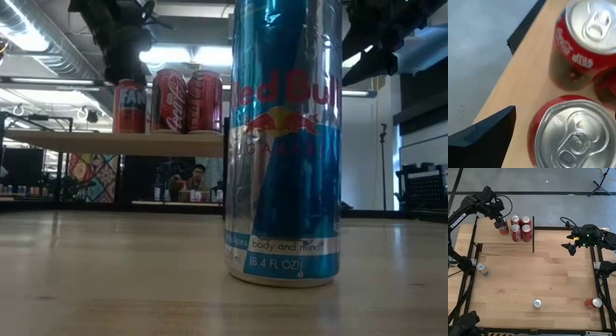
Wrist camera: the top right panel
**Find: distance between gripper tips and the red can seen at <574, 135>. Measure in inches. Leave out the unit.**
0.9

